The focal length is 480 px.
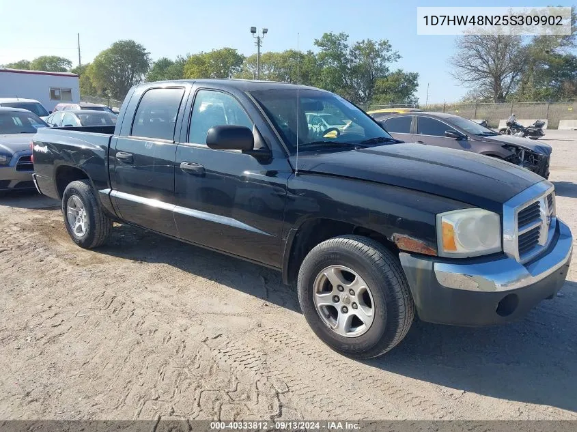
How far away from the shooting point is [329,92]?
4.82m

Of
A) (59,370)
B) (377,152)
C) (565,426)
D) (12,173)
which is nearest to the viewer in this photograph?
(565,426)

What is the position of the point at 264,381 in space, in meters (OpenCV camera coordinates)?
(-0.15, 1.04, 3.03)

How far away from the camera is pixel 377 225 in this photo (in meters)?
3.08

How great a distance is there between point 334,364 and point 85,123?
35.5ft

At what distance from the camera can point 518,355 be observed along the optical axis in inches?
132

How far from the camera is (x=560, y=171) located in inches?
488

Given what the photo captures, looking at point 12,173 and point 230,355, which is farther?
point 12,173

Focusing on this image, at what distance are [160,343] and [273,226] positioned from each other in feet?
3.85

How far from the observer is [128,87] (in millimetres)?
72938

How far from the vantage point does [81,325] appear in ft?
12.3

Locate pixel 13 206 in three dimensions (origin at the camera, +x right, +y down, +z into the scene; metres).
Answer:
(-4.56, -0.16, 8.03)

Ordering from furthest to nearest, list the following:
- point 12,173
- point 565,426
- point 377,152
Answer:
point 12,173 → point 377,152 → point 565,426

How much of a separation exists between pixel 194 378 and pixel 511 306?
2002 millimetres

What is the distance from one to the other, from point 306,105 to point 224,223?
1.29m

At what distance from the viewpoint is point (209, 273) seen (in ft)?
16.0

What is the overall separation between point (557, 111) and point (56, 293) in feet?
130

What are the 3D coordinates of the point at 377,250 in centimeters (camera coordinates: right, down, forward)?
(56, 22, 307)

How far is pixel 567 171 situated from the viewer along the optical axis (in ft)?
40.6

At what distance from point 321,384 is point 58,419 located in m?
1.52

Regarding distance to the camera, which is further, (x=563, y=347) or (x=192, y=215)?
(x=192, y=215)

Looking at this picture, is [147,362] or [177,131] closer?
[147,362]

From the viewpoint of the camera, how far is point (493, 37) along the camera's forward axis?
150 feet
